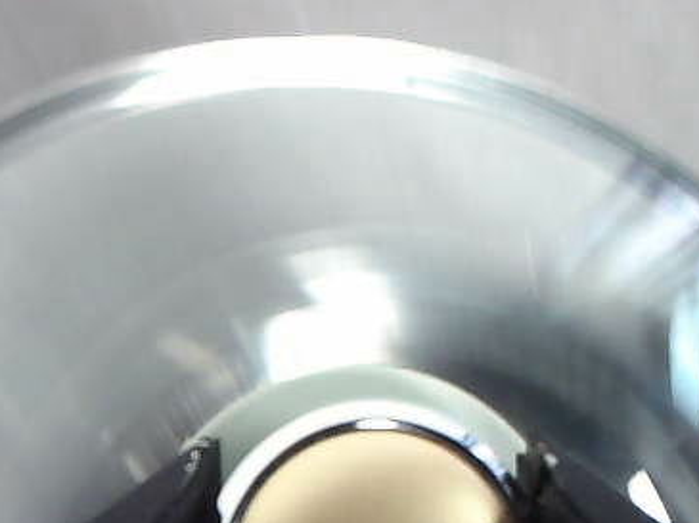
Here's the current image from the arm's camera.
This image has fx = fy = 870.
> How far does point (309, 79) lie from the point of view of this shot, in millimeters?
Approximately 265 mm.
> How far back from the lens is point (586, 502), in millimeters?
Its depth is about 103 mm.
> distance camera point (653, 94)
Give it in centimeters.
Estimated at 49 cm.
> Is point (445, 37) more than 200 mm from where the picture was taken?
yes
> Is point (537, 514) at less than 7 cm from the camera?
no
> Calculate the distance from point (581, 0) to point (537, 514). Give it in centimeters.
The distance is about 46 cm.
